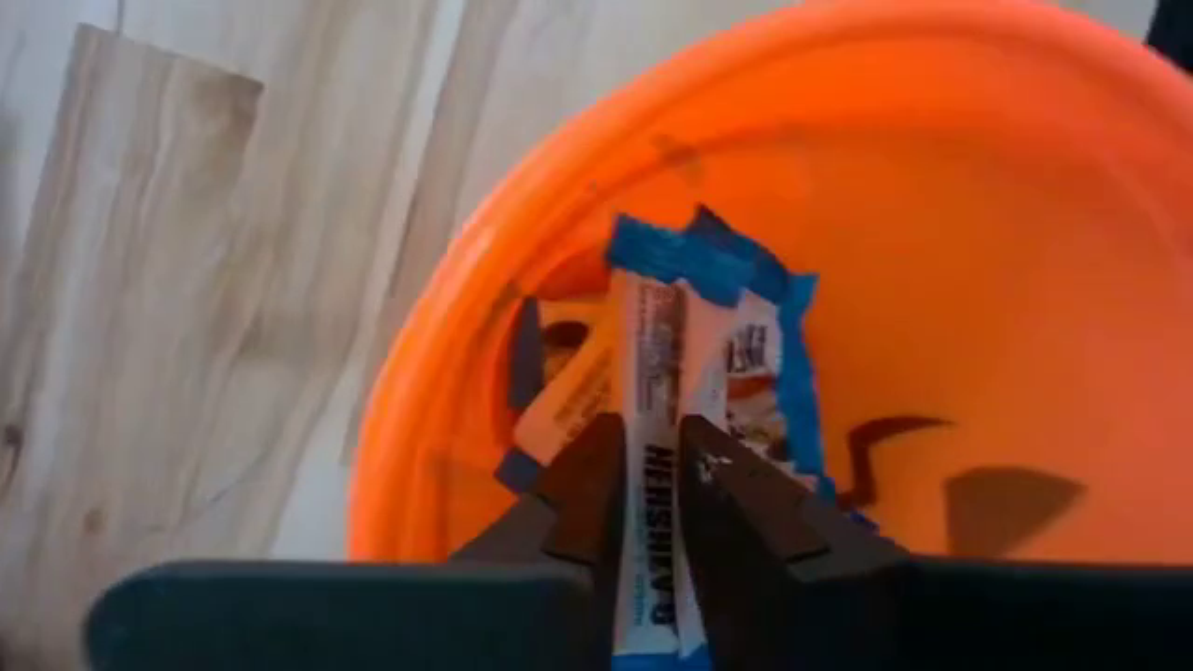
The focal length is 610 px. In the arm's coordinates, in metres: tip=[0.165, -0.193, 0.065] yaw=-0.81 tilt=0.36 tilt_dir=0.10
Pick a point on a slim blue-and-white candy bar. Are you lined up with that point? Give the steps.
Slim blue-and-white candy bar: pixel (651, 373)
Spot straight below the gripper: (575, 386)
Offset right in the picture ≈ -0.005 m, ignoring height (the point only appears right of the landing spot because of the viewpoint)
Offset up in the picture ≈ 0.014 m
Picture right, in the arm's axes = (cos(yaw), sin(yaw)) = (cos(-0.81), sin(-0.81)) = (0.689, -0.724)
Picture up, in the arm's axes = (-sin(yaw), cos(yaw)) = (0.724, 0.689)
Move = offset right × picture right + offset up × picture up = -0.005 × (0.689, -0.724) + 0.014 × (0.724, 0.689) = (0.007, 0.013) m
Target = tip + move = (0.165, -0.193) + (0.007, 0.013) = (0.172, -0.180) m
Distance to move = √(0.007² + 0.013²) = 0.015 m
Lined up (within 0.02 m)? 0.015 < 0.02, so yes
